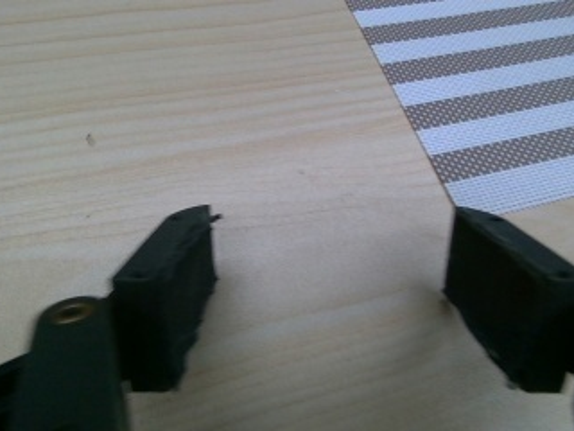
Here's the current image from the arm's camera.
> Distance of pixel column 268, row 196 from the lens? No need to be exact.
12 cm.
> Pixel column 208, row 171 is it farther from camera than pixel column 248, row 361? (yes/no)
Yes.
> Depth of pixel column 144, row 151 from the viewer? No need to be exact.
13 cm.
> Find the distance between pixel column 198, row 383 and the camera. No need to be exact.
9 cm.
